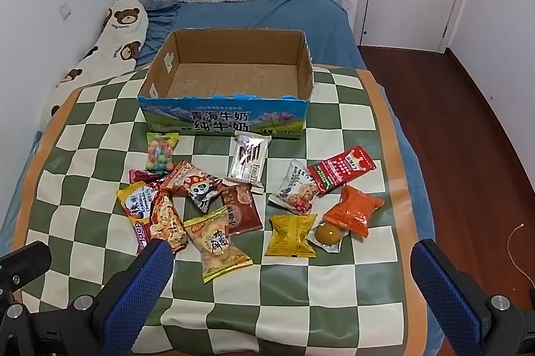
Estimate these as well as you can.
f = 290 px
Q1. In the photo, is the orange packet located at (354, 211) right or left of the empty open cardboard box located at (224, 118)?
A1. Right

Q2. To bring the bear-print pillow located at (109, 44) over to the candy bag located at (162, 150), does the robot need to move it down or up in the image?
A2. Down

Q3. To land on the bear-print pillow located at (109, 44), should the orange packet located at (354, 211) move up or down on screen?
A3. Up

Q4. Against the empty open cardboard box located at (224, 118), is the bear-print pillow located at (109, 44) positioned right or left in this shot?
A4. Left

